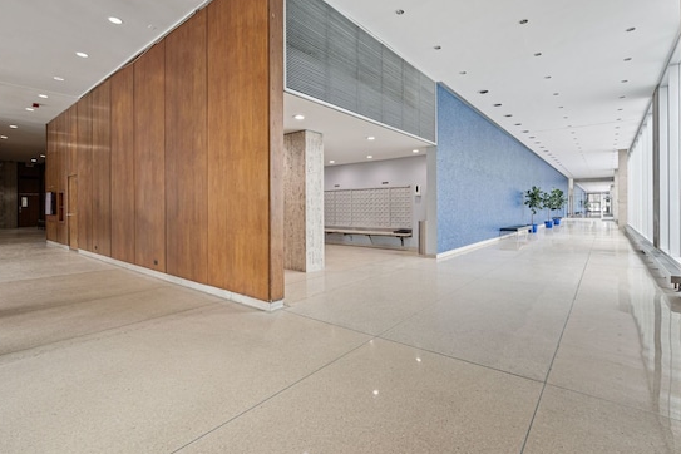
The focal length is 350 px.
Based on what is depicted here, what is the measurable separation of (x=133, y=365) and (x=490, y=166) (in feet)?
40.3

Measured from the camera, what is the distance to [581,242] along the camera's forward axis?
39.3 feet

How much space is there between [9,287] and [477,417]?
721cm

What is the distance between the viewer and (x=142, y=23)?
5.81 m

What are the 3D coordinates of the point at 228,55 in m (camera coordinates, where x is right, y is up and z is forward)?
(-1.54, 2.39, 4.89)

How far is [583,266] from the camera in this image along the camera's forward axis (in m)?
7.24

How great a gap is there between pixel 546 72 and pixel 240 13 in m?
6.81

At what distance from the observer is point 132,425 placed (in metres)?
2.20

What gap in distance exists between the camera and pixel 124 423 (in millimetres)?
2231

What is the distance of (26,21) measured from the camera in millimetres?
5826

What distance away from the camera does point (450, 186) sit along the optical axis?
930 centimetres

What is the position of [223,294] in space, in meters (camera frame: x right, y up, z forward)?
(-1.66, -0.96, 5.17)

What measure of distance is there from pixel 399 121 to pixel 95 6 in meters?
5.38

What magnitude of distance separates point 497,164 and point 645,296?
29.8 ft

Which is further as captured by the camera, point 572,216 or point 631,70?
point 572,216

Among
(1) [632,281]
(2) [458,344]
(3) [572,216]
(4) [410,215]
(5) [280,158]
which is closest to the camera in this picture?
(2) [458,344]

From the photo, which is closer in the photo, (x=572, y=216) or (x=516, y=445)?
(x=516, y=445)

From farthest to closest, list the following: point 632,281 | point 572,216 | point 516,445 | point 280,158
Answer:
point 572,216 → point 632,281 → point 280,158 → point 516,445

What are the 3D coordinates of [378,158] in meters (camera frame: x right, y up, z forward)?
(1.28, 2.28, 11.40)

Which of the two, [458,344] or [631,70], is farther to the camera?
[631,70]

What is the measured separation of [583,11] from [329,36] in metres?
4.15

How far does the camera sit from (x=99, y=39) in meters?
6.37

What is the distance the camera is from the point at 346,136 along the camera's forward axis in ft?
25.9
